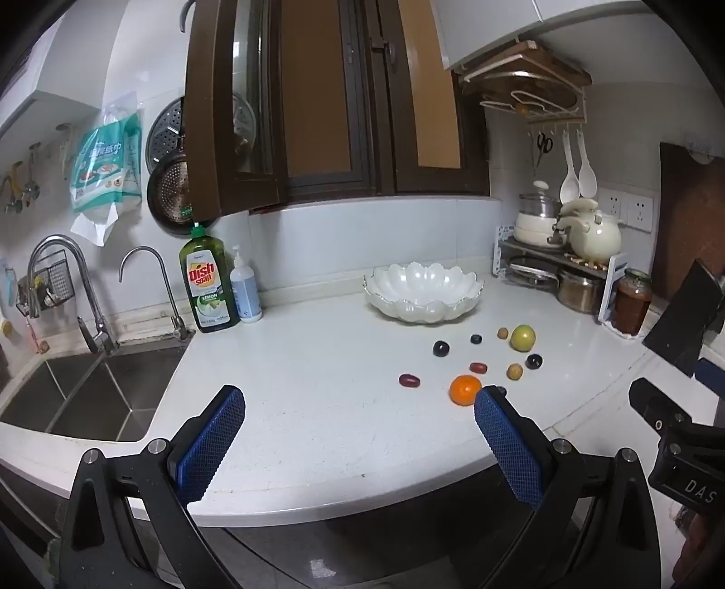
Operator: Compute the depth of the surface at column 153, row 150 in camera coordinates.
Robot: The depth is 48.8 cm.
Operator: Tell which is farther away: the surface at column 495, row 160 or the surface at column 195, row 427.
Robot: The surface at column 495, row 160 is more distant.
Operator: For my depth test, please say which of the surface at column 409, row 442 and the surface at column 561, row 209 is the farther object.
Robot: That's the surface at column 561, row 209.
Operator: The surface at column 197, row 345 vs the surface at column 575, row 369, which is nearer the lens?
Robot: The surface at column 575, row 369 is closer.
